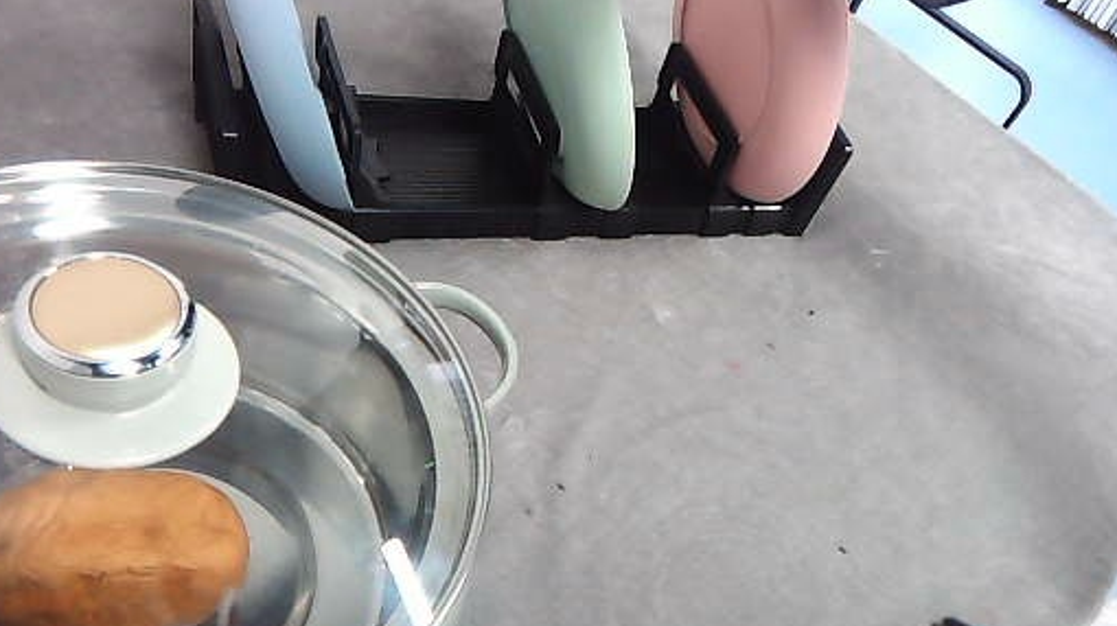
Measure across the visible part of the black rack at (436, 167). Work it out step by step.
Real span ≈ 11.5 cm
Edge pixels: (506, 236), (525, 51)
Span in the image = √((525 − 506)² + (236 − 51)²) = 186 px
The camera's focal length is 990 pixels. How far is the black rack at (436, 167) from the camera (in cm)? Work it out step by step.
Distance = focal length × real span ÷ span in the image = 990 × 11.5 ÷ 186 = 61.2 cm
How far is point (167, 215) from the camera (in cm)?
38.9
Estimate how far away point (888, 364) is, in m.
0.68
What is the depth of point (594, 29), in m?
0.53
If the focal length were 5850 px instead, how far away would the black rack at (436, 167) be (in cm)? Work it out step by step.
Distance = focal length × real span ÷ span in the image = 5850 × 11.5 ÷ 186 = 361.7 cm
